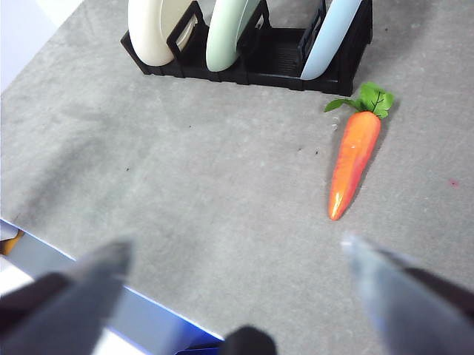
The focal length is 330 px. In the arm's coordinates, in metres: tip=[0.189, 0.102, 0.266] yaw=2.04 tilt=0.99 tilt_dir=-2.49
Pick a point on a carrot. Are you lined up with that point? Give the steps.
Carrot: at (354, 159)
Where the gripper would land if it went straight down: (308, 339)
Gap right in the image ≈ 0.076 m
Gap up in the image ≈ 0.182 m
Image right, in the arm's axes = (cos(yaw), sin(yaw)) = (cos(2.04), sin(2.04)) = (-0.452, 0.892)
Image up, in the arm's axes = (-sin(yaw), cos(yaw)) = (-0.892, -0.452)
Move = gap right × image right + gap up × image up = 0.076 × (-0.452, 0.892) + 0.182 × (-0.892, -0.452) = (-0.197, -0.014) m
New position = tip + move = (0.189, 0.102) + (-0.197, -0.014) = (-0.008, 0.088) m
Distance to move = √((-0.197)² + (-0.014)²) = 0.197 m
Lined up (within 0.02 m)? 0.197 ≥ 0.02, so no
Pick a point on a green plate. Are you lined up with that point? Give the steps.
Green plate: at (227, 31)
Where the gripper would land if it went straight down: (308, 339)
Gap right in the image ≈ -0.057 m
Gap up in the image ≈ 0.353 m
Image right, in the arm's axes = (cos(yaw), sin(yaw)) = (cos(2.04), sin(2.04)) = (-0.452, 0.892)
Image up, in the arm's axes = (-sin(yaw), cos(yaw)) = (-0.892, -0.452)
Move = gap right × image right + gap up × image up = -0.057 × (-0.452, 0.892) + 0.353 × (-0.892, -0.452) = (-0.289, -0.210) m
New position = tip + move = (0.189, 0.102) + (-0.289, -0.210) = (-0.100, -0.108) m
Distance to move = √((-0.289)² + (-0.210)²) = 0.357 m
Lined up (within 0.02 m)? 0.357 ≥ 0.02, so no
